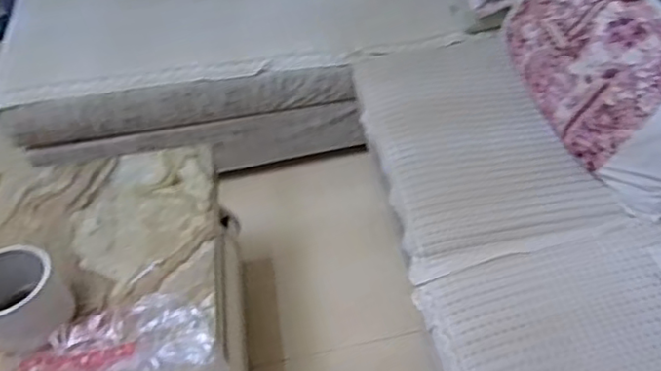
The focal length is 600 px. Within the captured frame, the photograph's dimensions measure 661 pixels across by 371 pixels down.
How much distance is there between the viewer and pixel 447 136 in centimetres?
145.0

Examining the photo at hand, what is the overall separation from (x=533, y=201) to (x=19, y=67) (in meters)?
1.32

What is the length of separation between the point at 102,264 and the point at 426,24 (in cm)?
114.6

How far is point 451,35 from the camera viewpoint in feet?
5.75

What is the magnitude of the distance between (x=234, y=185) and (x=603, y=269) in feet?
3.67

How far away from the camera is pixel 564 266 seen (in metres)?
1.16

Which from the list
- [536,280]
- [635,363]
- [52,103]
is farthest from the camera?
[52,103]

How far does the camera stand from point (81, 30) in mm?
1721

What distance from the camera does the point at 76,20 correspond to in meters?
1.74

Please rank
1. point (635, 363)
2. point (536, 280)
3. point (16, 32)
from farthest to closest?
point (16, 32)
point (536, 280)
point (635, 363)

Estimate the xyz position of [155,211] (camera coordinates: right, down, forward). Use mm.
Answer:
(-334, 50, 1258)

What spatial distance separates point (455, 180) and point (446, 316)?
365mm

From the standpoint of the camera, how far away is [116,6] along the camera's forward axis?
1.81 m

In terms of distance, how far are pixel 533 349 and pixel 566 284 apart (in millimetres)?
163

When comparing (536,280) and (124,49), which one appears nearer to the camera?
(536,280)

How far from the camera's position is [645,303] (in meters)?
1.07

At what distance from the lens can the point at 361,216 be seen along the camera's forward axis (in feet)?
5.27

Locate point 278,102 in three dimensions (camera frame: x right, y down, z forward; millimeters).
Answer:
(-136, -233, 1715)

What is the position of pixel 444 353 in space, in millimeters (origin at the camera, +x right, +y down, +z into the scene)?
(206, 301, 1063)

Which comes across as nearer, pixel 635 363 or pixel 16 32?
pixel 635 363

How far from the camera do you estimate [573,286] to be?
1122 mm

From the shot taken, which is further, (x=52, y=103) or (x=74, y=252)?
(x=52, y=103)

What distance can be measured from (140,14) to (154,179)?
0.71m
